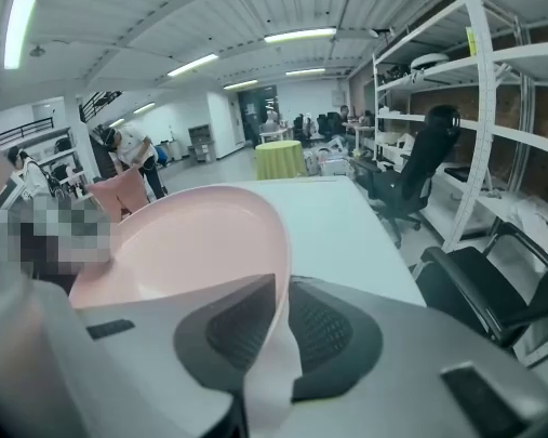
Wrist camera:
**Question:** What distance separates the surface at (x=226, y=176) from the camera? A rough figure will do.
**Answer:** around 362 cm

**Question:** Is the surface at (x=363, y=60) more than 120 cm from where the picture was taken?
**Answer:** yes

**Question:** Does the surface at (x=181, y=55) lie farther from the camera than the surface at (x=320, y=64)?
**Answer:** no

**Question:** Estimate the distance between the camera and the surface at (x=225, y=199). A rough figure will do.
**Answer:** around 18 cm

